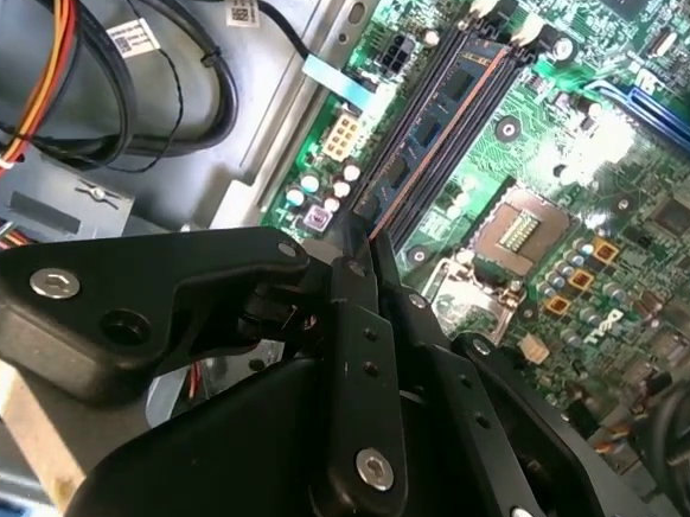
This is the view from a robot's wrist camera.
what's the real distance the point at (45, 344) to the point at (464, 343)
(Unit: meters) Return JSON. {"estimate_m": 0.088}
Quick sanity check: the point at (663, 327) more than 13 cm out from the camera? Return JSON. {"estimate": true}
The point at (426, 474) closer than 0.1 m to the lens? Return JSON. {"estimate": true}
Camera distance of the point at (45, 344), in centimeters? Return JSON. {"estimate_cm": 6.2}
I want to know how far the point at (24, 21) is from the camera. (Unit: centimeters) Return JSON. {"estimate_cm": 20.4}
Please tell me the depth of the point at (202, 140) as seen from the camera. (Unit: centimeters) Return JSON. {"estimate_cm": 22.1}
